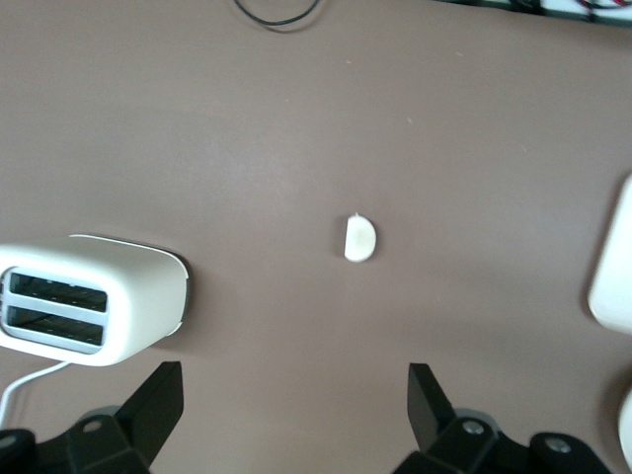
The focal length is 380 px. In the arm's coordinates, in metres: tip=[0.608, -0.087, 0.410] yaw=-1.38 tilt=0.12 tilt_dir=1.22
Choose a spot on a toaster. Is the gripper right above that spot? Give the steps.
Toaster: at (94, 307)
Spot straight below the gripper: (341, 275)
Offset right in the picture ≈ -0.292 m
Offset up in the picture ≈ -0.021 m
Picture right, in the arm's axes = (cos(yaw), sin(yaw)) = (cos(-1.38), sin(-1.38)) = (0.190, -0.982)
Picture up, in the arm's axes = (-sin(yaw), cos(yaw)) = (0.982, 0.190)
Move = offset right · picture right + offset up · picture up = -0.292 · (0.190, -0.982) + (-0.021) · (0.982, 0.190) = (-0.076, 0.283) m
Target = tip + move = (0.608, -0.087) + (-0.076, 0.283) = (0.532, 0.196) m
Distance to move = √((-0.076)² + 0.283²) = 0.293 m
Lined up (within 0.02 m)? 0.293 ≥ 0.02, so no
